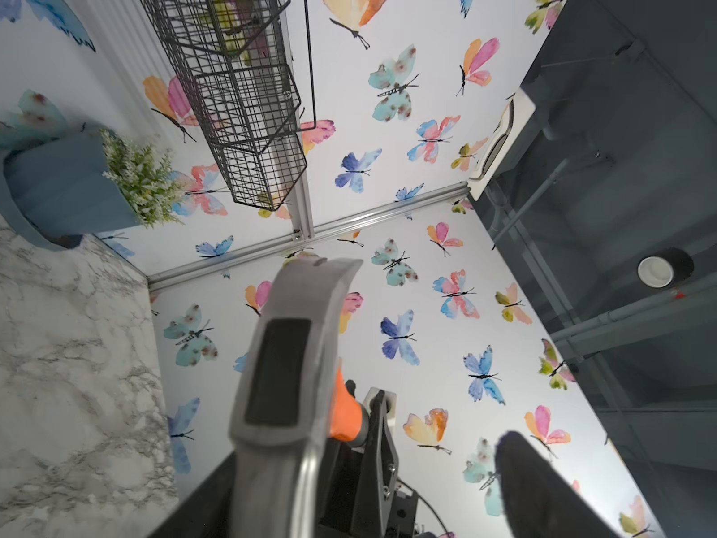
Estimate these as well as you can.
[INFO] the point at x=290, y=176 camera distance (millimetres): 625
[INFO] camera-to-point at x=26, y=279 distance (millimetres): 417
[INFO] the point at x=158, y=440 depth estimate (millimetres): 585
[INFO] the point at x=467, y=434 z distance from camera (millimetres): 732
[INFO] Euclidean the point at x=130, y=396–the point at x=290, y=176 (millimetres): 466
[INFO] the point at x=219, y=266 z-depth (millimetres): 819
